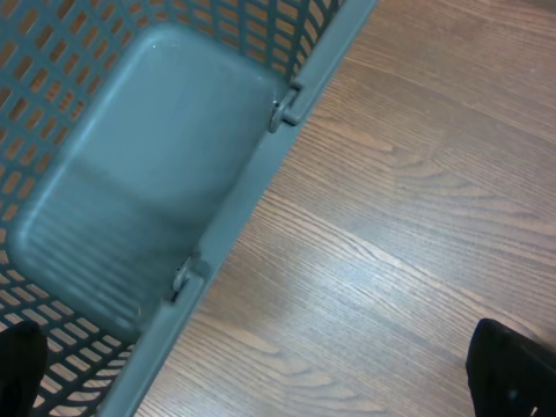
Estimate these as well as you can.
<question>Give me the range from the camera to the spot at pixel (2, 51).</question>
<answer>32.3 cm</answer>
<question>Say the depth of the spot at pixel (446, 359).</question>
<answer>8.7 cm</answer>
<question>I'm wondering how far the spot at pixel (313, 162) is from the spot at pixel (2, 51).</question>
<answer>34.3 cm</answer>
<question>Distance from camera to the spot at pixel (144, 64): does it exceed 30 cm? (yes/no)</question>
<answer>yes</answer>
